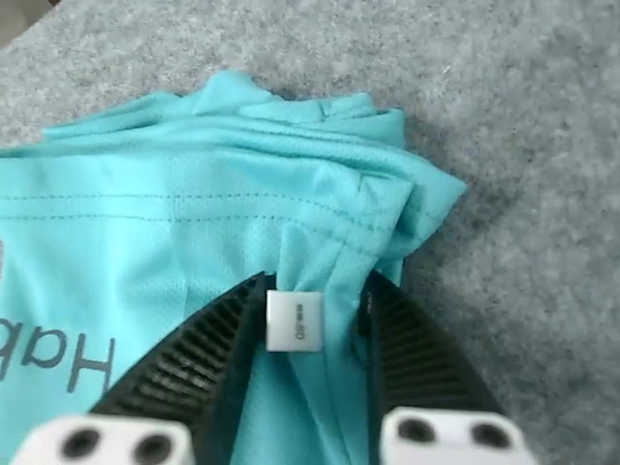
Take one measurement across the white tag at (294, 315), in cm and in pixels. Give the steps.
Physical span ≈ 1.6 cm
Endpoints: (294, 292), (294, 351)
Span in pixels = 351 - 292 = 59 px
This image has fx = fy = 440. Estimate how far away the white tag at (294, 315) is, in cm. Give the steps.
Distance = focal length * physical span / span in pixels = 440 * 1.6 / 59 = 11.9 cm
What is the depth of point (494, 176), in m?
0.14
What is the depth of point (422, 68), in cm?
15.0
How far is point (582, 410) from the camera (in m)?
0.12
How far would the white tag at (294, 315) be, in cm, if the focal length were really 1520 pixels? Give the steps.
Distance = focal length * physical span / span in pixels = 1520 * 1.6 / 59 = 41.2 cm
